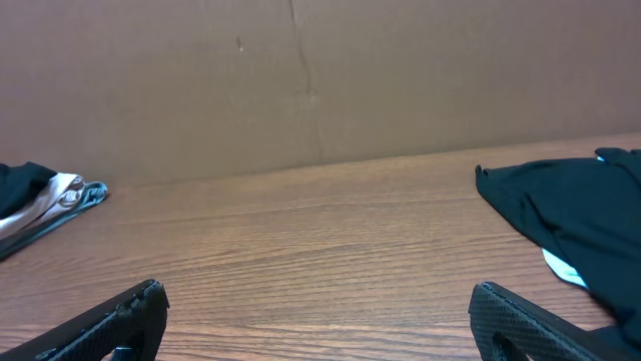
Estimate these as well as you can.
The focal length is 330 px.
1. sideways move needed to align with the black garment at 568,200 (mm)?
right 290
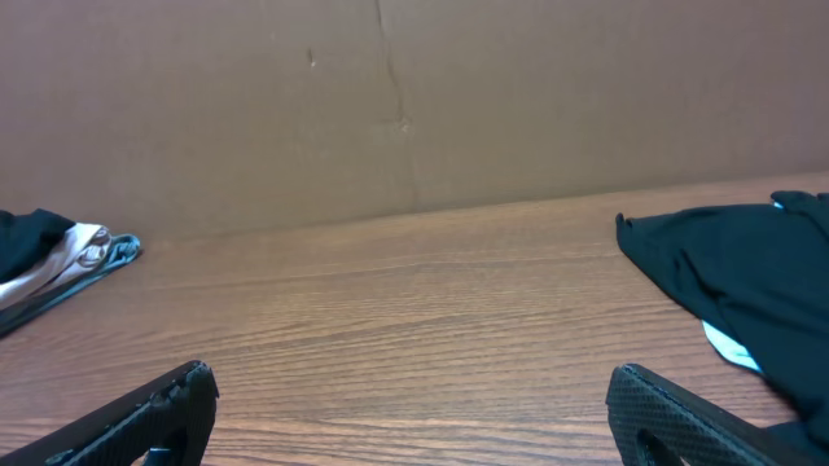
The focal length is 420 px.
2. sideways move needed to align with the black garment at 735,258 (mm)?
right 291
